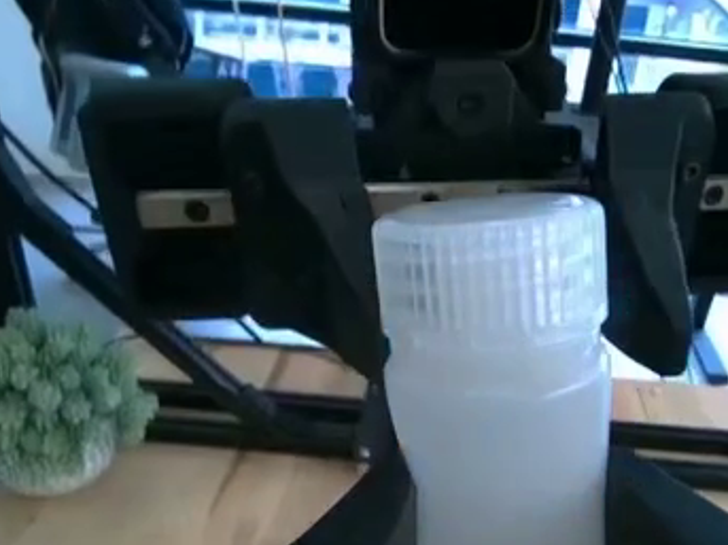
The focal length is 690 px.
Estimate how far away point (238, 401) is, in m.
0.602
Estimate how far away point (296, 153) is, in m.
0.149
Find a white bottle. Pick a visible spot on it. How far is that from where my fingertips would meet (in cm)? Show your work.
Where the fingertips would meet: pixel (513, 479), depth ≈ 10.9 cm
White bottle: pixel (489, 264), depth ≈ 8.5 cm
Ahead = object depth - fingertip depth = 8.5 - 10.9 = -2.4 cm
Right of the fingertips ≈ -0.5 cm
Down from the fingertips ≈ -3.1 cm
Total distance = √(ahead² + right² + down²) = √((-2.4)² + (-0.5)² + (-3.1)²) = 4.0 cm
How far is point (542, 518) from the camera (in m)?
0.095
